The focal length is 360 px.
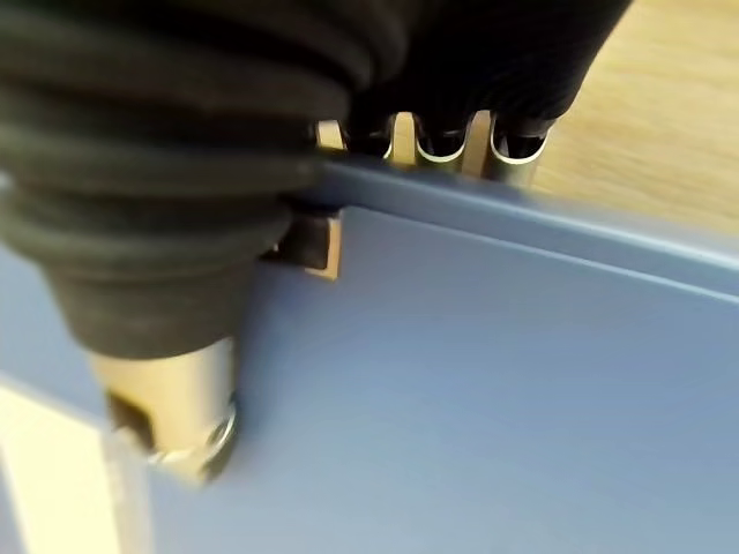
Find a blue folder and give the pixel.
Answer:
(462,382)

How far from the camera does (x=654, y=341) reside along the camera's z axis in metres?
0.097

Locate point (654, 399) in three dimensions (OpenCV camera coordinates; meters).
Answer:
(0.083, 0.029, 0.101)

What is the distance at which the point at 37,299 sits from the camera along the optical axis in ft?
0.391

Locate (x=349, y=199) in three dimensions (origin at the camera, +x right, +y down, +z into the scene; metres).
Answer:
(-0.001, -0.021, 0.081)

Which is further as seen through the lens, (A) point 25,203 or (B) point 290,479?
(B) point 290,479

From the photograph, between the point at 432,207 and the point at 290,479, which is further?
the point at 290,479

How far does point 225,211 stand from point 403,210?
0.142 ft

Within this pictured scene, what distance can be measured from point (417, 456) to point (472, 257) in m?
0.071

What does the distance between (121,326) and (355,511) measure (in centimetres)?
10.6

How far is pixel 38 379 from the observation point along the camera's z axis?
5.48 inches

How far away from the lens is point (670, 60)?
0.444 ft

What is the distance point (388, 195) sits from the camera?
0.084 meters

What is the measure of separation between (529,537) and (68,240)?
156 millimetres

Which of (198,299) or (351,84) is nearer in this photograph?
(351,84)

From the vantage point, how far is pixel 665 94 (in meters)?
0.139

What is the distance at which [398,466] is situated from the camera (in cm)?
12.7

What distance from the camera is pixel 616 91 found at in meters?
0.143
